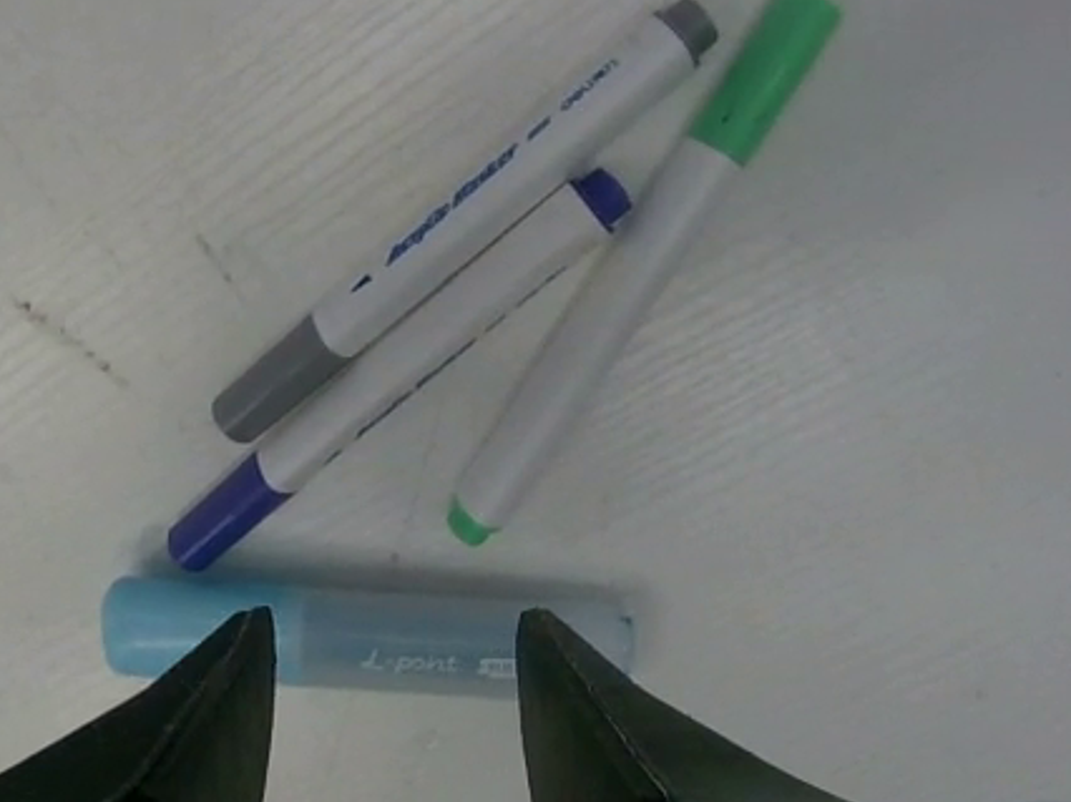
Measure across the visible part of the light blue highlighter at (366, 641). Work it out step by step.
Actual span ≈ 2.1 cm
Endpoints: (365, 688), (369, 593)
Span in the image = √((369 - 365)² + (688 - 593)²) = 95 px
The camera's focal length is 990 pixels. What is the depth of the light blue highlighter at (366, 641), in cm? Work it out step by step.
Distance = focal length × actual span / span in the image = 990 × 2.1 / 95 = 21.9 cm
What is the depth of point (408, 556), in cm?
22.3
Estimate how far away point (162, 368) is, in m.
0.21
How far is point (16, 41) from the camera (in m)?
0.19
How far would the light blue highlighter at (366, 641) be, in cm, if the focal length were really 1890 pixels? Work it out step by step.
Distance = focal length × actual span / span in the image = 1890 × 2.1 / 95 = 41.8 cm
